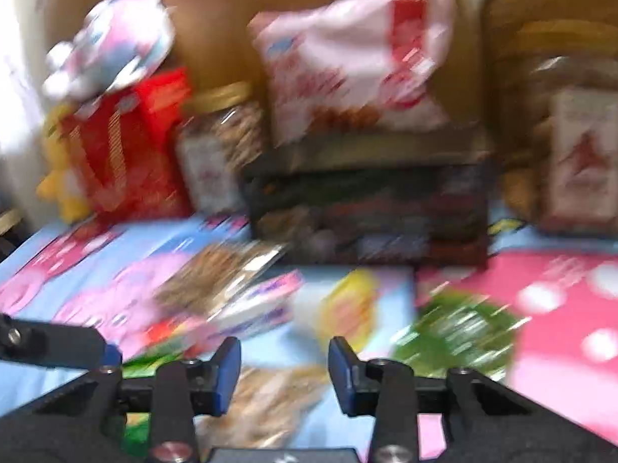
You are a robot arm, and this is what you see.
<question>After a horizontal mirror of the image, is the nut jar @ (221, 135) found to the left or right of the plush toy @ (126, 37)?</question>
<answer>left</answer>
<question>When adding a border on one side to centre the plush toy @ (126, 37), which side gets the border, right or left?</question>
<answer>left</answer>
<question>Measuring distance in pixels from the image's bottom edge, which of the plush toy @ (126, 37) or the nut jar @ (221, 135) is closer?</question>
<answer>the nut jar</answer>
